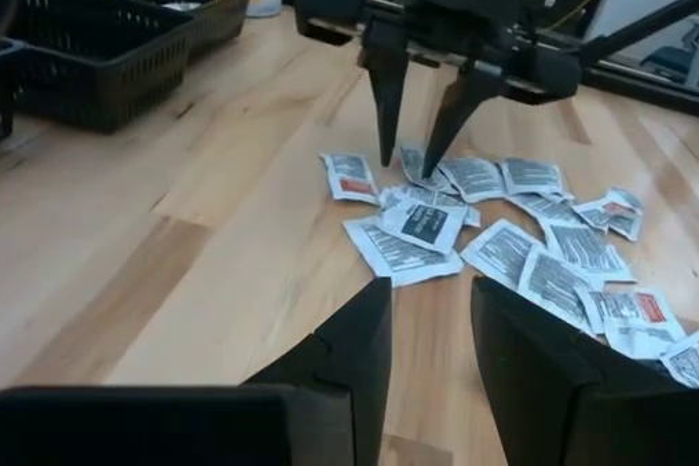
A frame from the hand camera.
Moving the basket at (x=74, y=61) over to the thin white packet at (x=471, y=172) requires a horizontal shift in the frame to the right.
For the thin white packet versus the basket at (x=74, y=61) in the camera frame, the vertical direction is down.
